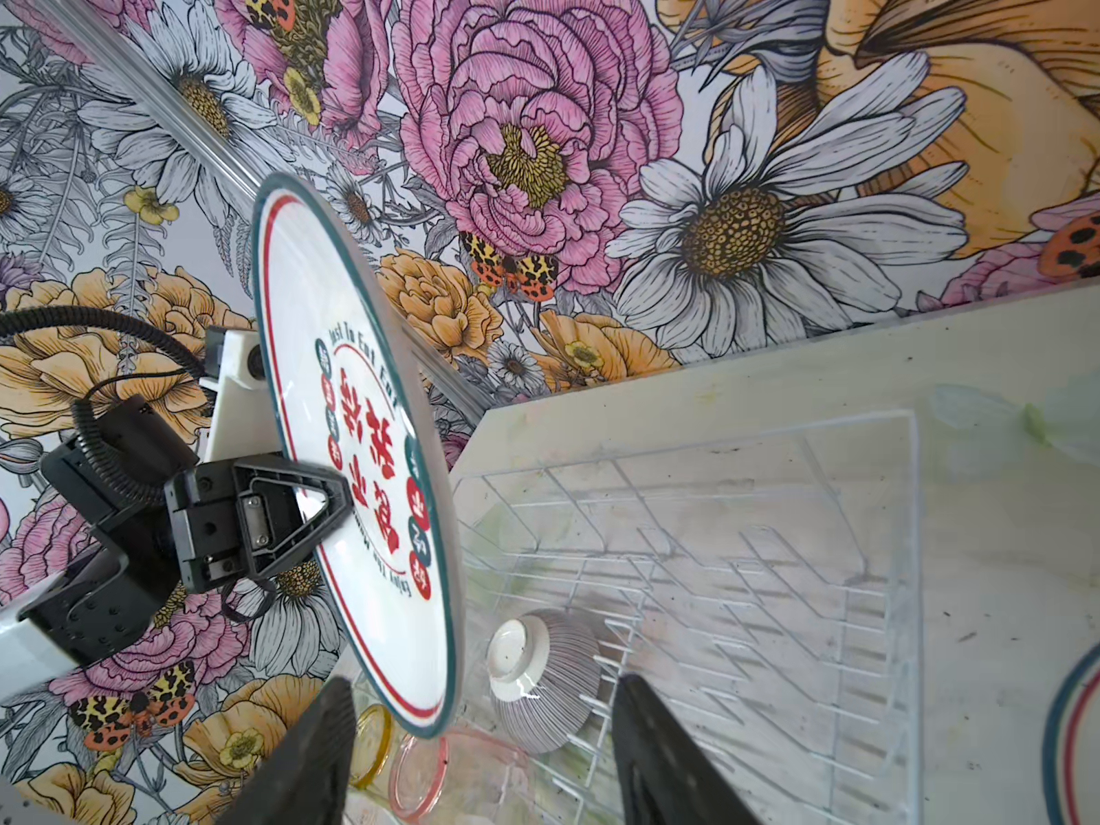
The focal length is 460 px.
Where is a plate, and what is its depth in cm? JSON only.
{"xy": [346, 388], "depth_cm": 19.0}
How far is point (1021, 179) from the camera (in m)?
0.321
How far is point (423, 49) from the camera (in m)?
0.479
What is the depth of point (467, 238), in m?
0.665
